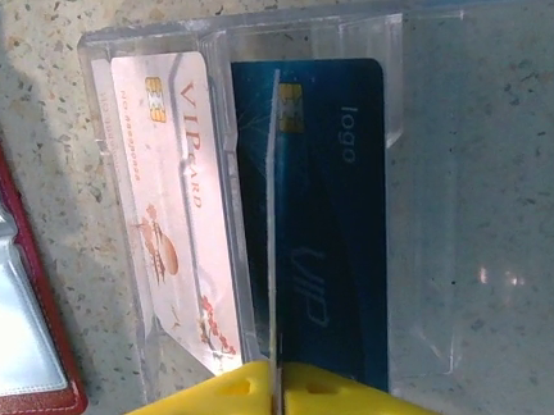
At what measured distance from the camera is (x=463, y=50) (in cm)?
14.0

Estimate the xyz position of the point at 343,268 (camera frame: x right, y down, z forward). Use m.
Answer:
(0.014, 0.013, 0.111)

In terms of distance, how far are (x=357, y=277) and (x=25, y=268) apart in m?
0.125

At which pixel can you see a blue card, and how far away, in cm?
[332,220], 10.9 cm

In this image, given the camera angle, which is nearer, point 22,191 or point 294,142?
point 294,142

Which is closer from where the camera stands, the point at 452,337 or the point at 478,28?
the point at 478,28

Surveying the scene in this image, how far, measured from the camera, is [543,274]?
16.0 cm

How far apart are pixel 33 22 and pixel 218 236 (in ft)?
0.309

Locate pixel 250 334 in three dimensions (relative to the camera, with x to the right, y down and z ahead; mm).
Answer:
(-7, 32, 125)

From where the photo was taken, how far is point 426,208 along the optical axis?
0.514 feet

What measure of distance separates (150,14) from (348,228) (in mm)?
90

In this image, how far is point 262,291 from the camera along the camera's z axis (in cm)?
11.9

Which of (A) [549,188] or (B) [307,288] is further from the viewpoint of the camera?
(A) [549,188]

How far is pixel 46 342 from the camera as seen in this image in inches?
7.11

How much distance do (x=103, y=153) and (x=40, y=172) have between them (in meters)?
0.025

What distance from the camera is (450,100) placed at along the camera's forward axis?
0.477 ft

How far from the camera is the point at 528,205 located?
15.3 cm

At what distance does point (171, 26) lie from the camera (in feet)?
0.467

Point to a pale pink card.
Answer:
(172, 220)
